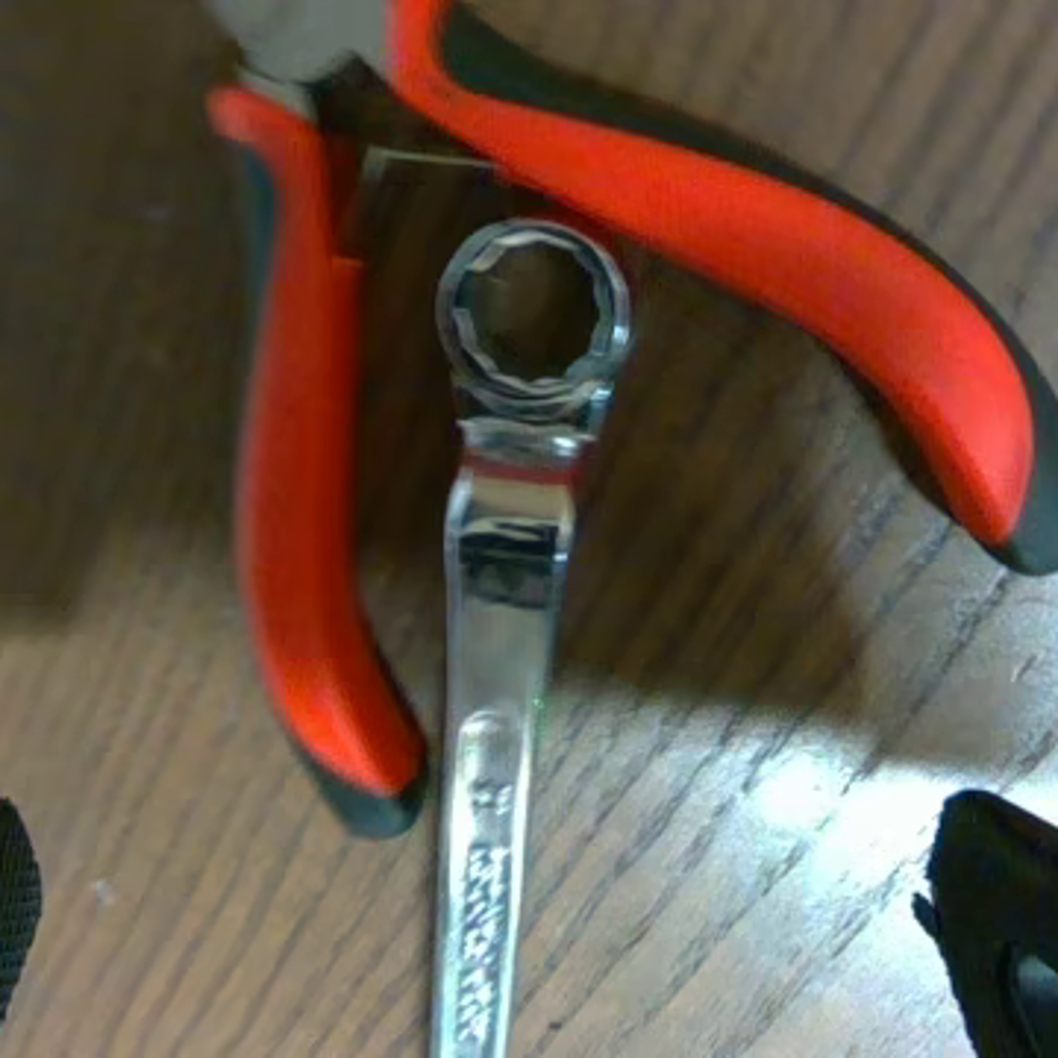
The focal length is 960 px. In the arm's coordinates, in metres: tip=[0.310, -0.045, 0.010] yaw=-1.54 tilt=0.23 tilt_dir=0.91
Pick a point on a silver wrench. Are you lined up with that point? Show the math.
Silver wrench: pixel (527, 415)
Going straight down, the gripper lands at: (493, 775)
Offset right in the picture ≈ 0.003 m
Offset up in the picture ≈ 0.043 m
Picture right, in the arm's axes = (cos(yaw), sin(yaw)) = (cos(-1.54), sin(-1.54)) = (0.031, -1.000)
Picture up, in the arm's axes = (-sin(yaw), cos(yaw)) = (1.000, 0.031)
Move = offset right × picture right + offset up × picture up = 0.003 × (0.031, -1.000) + 0.043 × (1.000, 0.031) = (0.043, -0.002) m
Target = tip + move = (0.310, -0.045) + (0.043, -0.002) = (0.353, -0.047) m
Distance to move = √(0.043² + (-0.002)²) = 0.043 m
Lined up (within 0.02 m)? 0.043 ≥ 0.02, so no
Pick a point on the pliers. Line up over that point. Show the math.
Pliers: pixel (653, 174)
Going straight down, the gripper lands at: (493, 775)
Offset right in the picture ≈ 0.015 m
Offset up in the picture ≈ 0.066 m
Picture right, in the arm's axes = (cos(yaw), sin(yaw)) = (cos(-1.54), sin(-1.54)) = (0.031, -1.000)
Picture up, in the arm's axes = (-sin(yaw), cos(yaw)) = (1.000, 0.031)
Move = offset right × picture right + offset up × picture up = 0.015 × (0.031, -1.000) + 0.066 × (1.000, 0.031) = (0.066, -0.013) m
Target = tip + move = (0.310, -0.045) + (0.066, -0.013) = (0.376, -0.058) m
Distance to move = √(0.066² + (-0.013)²) = 0.067 m
Lined up to begin with (within 0.02 m)? 0.067 ≥ 0.02, so no
